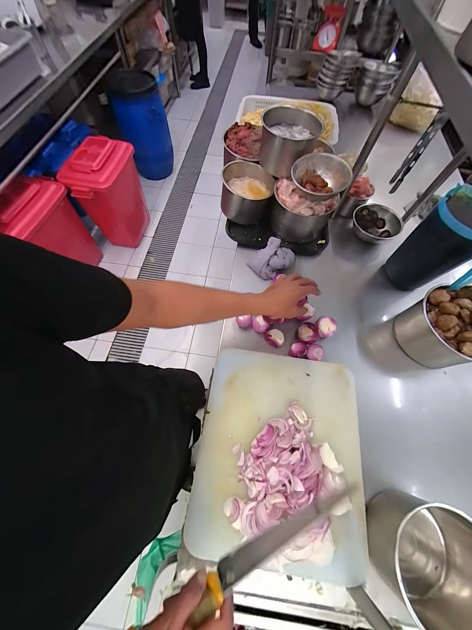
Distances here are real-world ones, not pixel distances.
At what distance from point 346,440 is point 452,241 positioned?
0.523 meters

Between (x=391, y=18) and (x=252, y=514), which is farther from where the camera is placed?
(x=391, y=18)

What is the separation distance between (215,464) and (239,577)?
173mm

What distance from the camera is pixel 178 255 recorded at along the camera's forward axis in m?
1.797

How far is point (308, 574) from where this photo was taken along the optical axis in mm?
396

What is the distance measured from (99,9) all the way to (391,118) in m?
2.263

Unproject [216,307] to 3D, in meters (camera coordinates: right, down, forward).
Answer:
(-0.037, -0.014, 0.423)

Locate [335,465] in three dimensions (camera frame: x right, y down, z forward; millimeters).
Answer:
(203, 308, 453)

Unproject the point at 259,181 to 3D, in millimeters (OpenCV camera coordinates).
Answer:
(80, -451, 742)

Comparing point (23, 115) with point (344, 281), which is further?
point (23, 115)

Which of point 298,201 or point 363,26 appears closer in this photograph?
point 298,201

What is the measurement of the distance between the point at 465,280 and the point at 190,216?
6.175 feet

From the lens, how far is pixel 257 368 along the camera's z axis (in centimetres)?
54.7

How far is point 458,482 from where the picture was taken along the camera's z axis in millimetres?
622

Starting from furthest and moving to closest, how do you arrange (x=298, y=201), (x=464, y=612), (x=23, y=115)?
1. (x=23, y=115)
2. (x=298, y=201)
3. (x=464, y=612)

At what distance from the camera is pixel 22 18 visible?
1.067m

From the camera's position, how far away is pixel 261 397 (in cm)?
52.2

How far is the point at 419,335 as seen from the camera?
0.578 m

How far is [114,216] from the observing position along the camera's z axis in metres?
1.428

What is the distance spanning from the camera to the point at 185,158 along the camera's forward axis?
2228 mm

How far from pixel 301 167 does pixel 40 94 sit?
4.509 ft

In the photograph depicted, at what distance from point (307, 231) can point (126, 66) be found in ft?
6.451

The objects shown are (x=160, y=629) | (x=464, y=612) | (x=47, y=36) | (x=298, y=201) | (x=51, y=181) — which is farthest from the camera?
(x=47, y=36)
